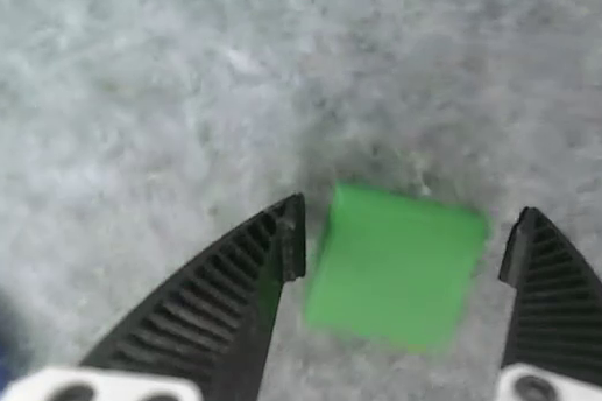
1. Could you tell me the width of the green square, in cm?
About 3.5 centimeters
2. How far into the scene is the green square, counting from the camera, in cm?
About 11.8 centimeters
